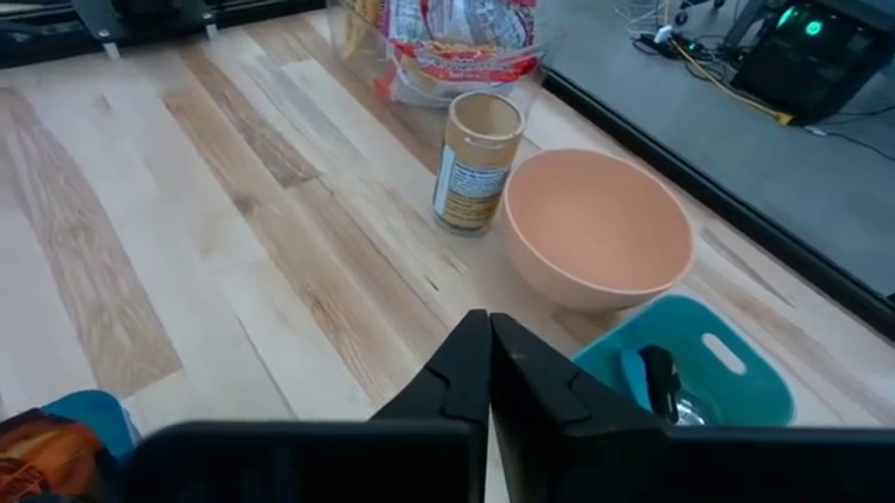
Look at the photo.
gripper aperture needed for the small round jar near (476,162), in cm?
5.3
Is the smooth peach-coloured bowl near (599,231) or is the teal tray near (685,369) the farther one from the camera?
smooth peach-coloured bowl
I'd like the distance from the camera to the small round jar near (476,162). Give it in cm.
33.9
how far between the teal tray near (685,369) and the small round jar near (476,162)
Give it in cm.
22.3
